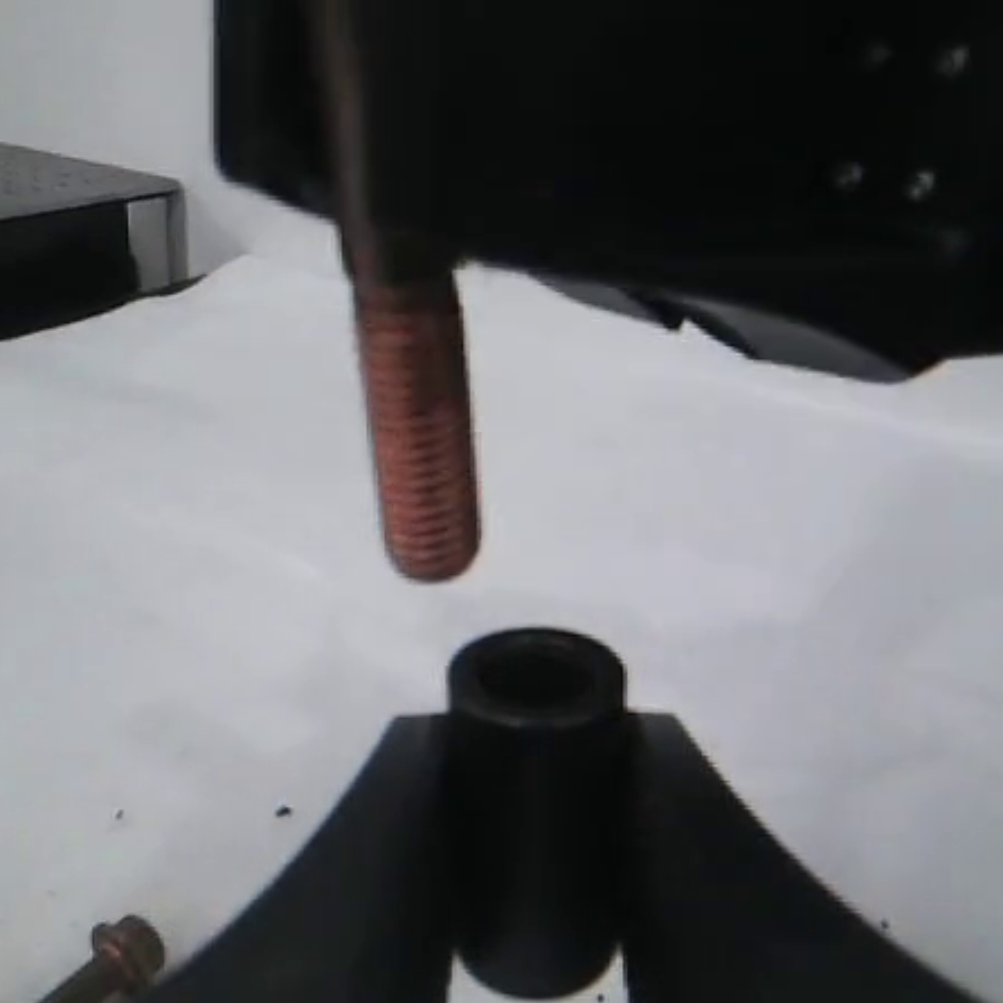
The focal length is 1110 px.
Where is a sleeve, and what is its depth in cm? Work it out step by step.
Position in the image: (538, 869)
Opposite edges: (526, 999), (545, 629)
Size in the image = sqrt((545 - 526)^2 + (999 - 629)^2) = 370 px
True size: about 3.6 cm
Depth = focal length * true size / size in the image = 1110 * 3.6 / 370 = 10.8 cm
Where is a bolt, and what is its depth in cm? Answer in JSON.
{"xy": [412, 428], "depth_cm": 9.3}
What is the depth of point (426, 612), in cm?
43.7
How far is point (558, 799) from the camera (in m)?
0.10
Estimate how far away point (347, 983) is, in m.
0.07
